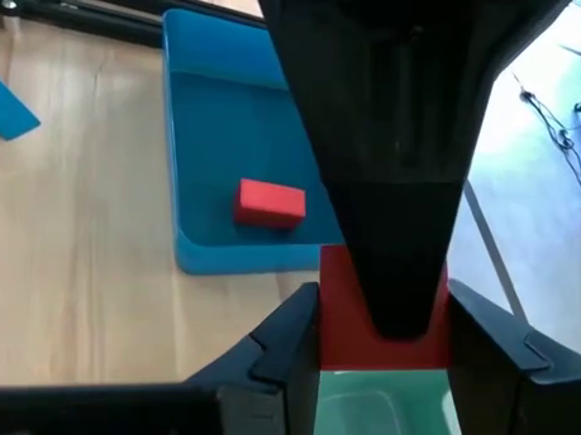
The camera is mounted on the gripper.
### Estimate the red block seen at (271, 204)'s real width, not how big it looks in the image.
about 41mm

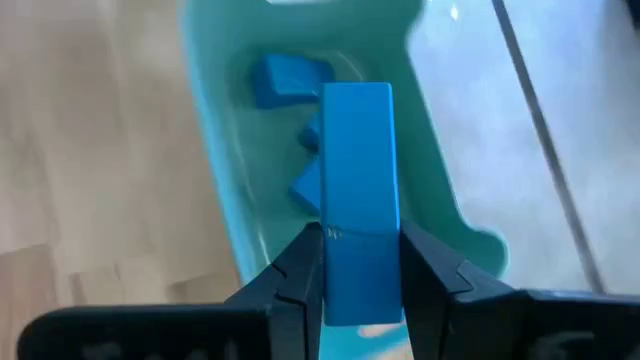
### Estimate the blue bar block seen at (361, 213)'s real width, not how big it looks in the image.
about 23mm

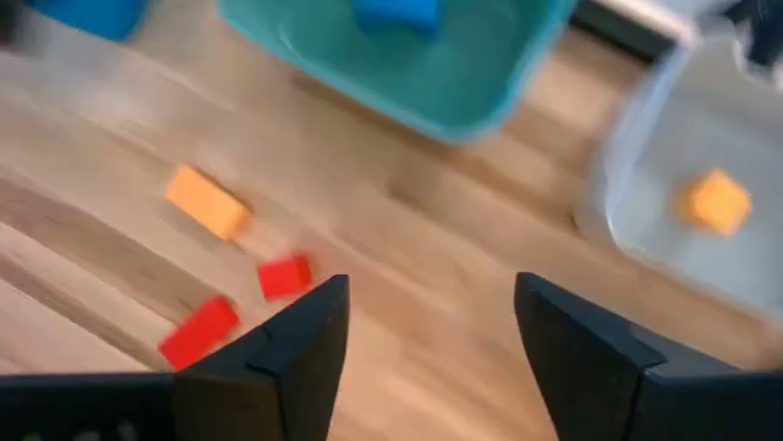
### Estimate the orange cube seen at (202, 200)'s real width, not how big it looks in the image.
about 32mm

